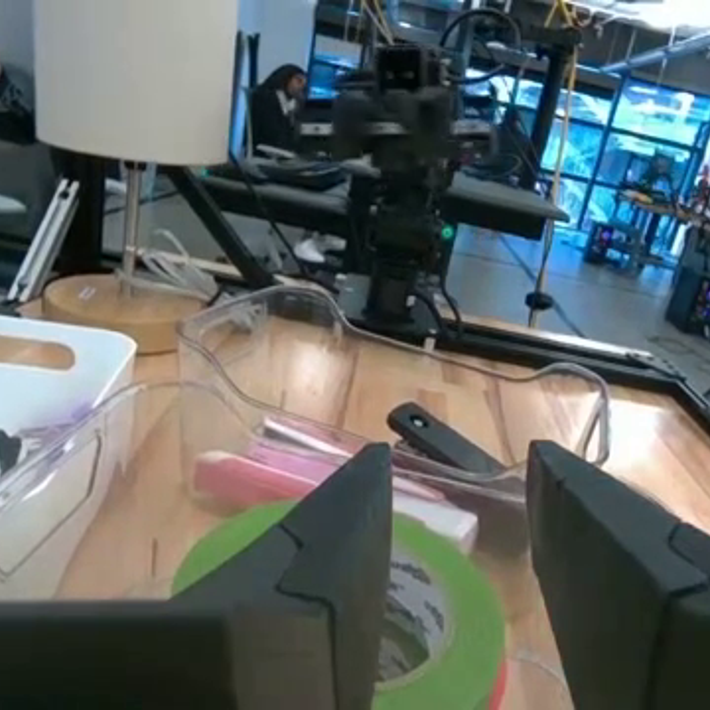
Q: What is the up/down distance the TCP must travel in the tool frame to align with the green tape roll? (in inches) No need to be exact.
A: down by 5in
Q: How far forward of the tool tip is the green tape roll, along the tool axis? (in inches) No need to be exact.
A: approximately 4in
